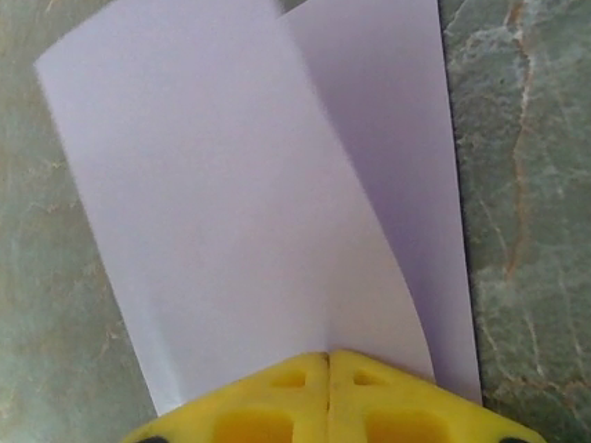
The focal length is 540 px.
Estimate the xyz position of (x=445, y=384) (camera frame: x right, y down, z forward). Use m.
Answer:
(0.023, 0.025, 0.083)

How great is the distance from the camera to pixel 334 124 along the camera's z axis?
0.321 feet

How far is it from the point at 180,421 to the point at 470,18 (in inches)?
2.65

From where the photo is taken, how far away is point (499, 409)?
0.08 m

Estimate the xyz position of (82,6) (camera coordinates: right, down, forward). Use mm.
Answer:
(-89, -90, 224)

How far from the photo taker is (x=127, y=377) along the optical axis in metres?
0.20

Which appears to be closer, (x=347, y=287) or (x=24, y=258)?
(x=347, y=287)

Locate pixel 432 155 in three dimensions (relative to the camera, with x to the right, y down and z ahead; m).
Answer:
(0.021, -0.010, 0.081)

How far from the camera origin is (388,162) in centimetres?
8.8

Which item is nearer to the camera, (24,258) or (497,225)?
(497,225)

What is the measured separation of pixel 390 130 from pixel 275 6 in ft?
0.14

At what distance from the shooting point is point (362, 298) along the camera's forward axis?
0.09m

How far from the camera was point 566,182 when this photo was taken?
0.07 m

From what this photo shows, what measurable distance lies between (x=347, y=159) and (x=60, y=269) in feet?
0.72

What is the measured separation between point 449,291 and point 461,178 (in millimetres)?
17

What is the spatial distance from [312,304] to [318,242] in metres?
0.01

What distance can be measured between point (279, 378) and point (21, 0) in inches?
12.98

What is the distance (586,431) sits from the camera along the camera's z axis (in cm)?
6.6

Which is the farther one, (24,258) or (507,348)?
(24,258)

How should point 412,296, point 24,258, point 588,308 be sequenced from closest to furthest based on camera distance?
point 588,308 → point 412,296 → point 24,258

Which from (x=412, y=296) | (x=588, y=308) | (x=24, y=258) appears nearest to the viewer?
(x=588, y=308)

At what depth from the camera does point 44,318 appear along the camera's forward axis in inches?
12.07

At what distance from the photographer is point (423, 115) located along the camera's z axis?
8.2 centimetres
